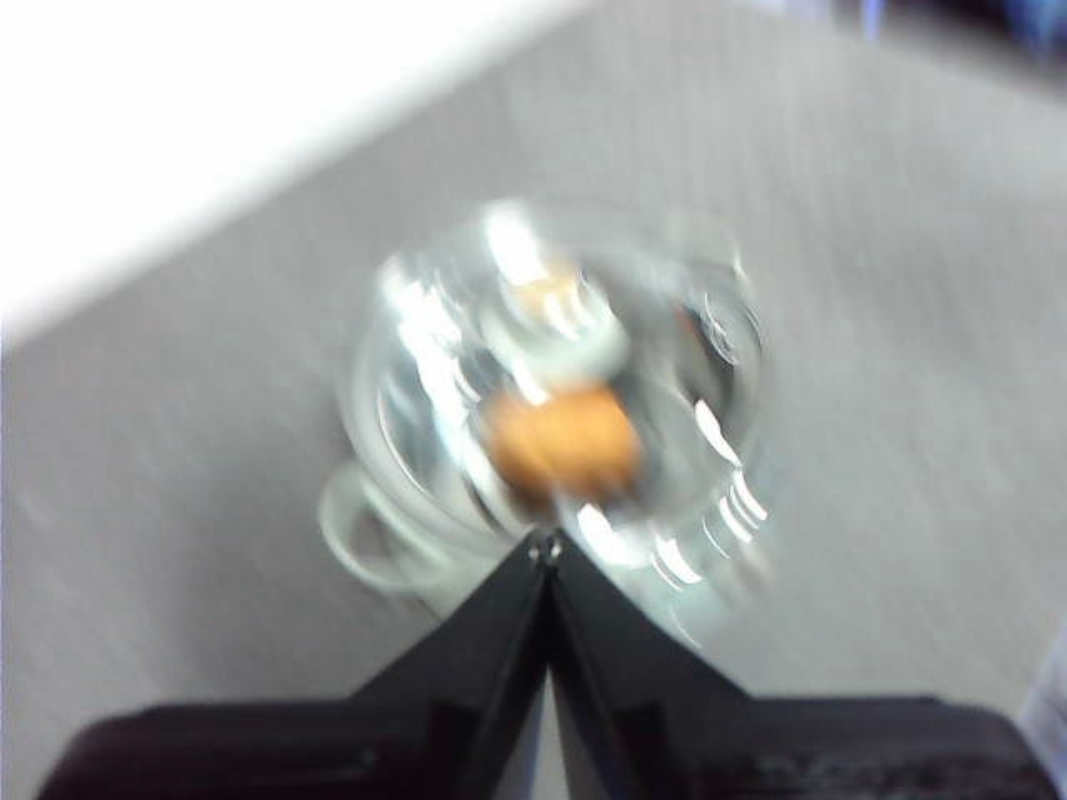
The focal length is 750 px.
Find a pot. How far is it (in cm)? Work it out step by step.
Location: (549, 400)
Edges: (339, 407), (766, 407)
Size in the image = 766 − 339 = 427 px
Physical size ≈ 22.9 cm
Distance = focal length × physical size / size in the image = 750 × 22.9 / 427 = 40.2 cm
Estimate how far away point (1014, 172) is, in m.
0.697
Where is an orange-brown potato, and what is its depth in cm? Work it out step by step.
Location: (559, 439)
Edges: (490, 457), (639, 437)
Size in the image = √((639 − 490)² + (457 − 437)²) = 150 px
Physical size ≈ 9.2 cm
Distance = focal length × physical size / size in the image = 750 × 9.2 / 150 = 46.0 cm
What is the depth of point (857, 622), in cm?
46.7
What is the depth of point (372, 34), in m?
0.783
